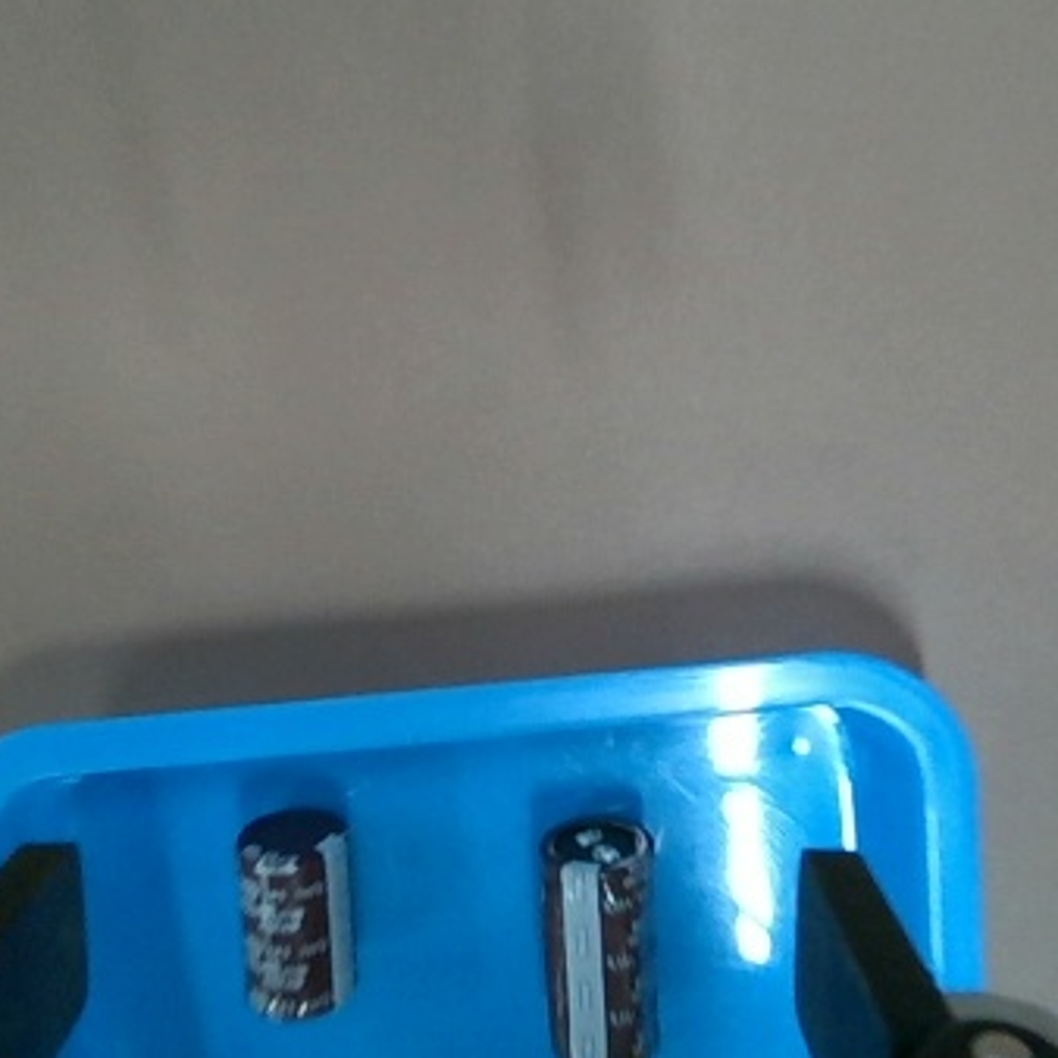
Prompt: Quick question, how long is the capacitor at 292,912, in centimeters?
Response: 5.3 centimeters.

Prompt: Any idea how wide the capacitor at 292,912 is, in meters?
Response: 0.027 meters.

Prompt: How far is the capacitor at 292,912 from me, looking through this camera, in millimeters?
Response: 308 millimeters.

